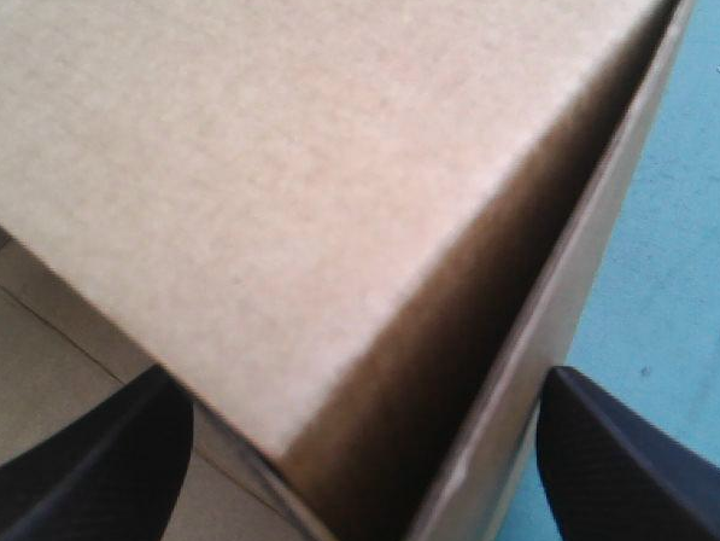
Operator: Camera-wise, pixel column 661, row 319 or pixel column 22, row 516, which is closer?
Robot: Pixel column 22, row 516.
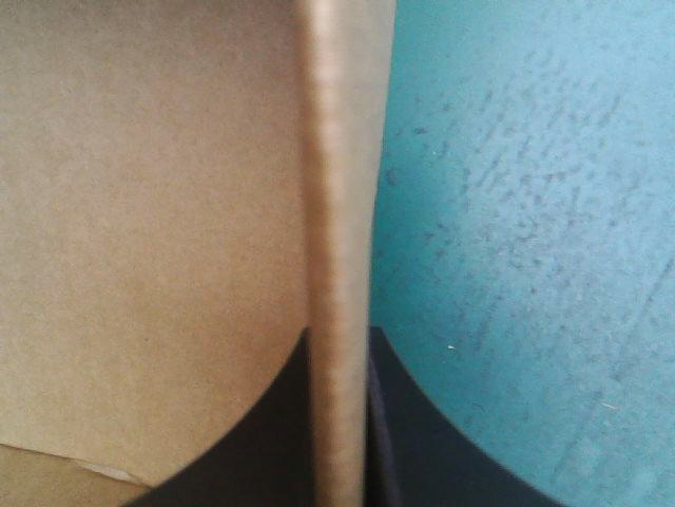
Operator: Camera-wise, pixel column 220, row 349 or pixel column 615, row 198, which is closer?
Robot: Pixel column 220, row 349.
